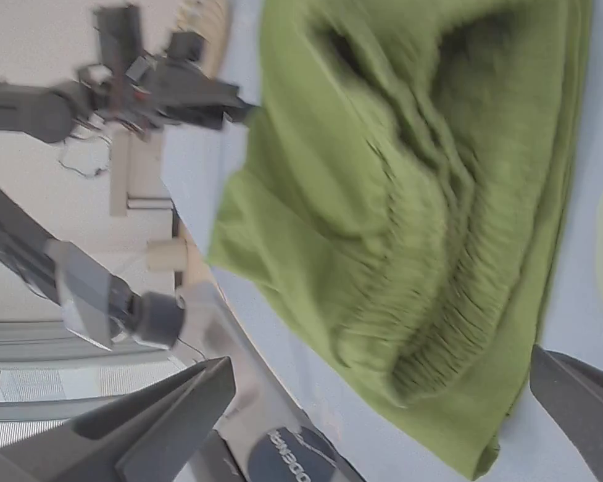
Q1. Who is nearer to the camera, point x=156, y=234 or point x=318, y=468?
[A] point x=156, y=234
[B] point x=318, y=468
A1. B

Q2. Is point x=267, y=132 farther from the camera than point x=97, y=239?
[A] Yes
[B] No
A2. B

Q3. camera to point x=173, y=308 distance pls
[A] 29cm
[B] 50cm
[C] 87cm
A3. B

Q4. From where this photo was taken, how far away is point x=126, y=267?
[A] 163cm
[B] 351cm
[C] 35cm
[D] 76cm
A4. B

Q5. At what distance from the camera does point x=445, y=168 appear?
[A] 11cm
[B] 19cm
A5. A

